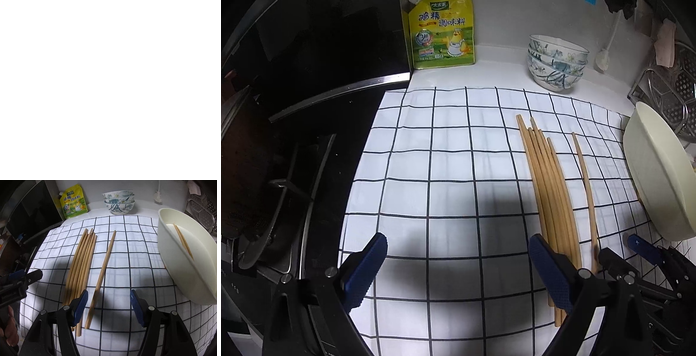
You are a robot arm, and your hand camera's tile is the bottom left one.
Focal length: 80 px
What's the spatial distance between the surface at (x=136, y=320) and the cream bowl @ (x=176, y=268)? [centimetres] Round it. Write numbers in words. Eleven centimetres
The cream bowl @ (x=176, y=268) — depth? [centimetres] Round it. Write numbers in words. Ten centimetres
What depth would a depth sensor at the camera report for the white checked cloth @ (x=135, y=247)? [centimetres] Round it. Write numbers in words. Eighteen centimetres
